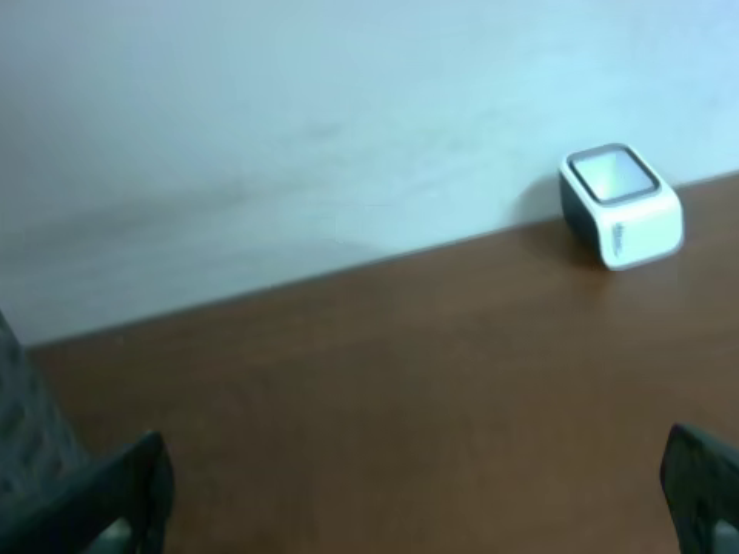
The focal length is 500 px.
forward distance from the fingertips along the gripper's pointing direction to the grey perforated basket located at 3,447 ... 131 millimeters.
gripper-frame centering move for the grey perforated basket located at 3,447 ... 227 millimeters to the left; 129 millimeters down.
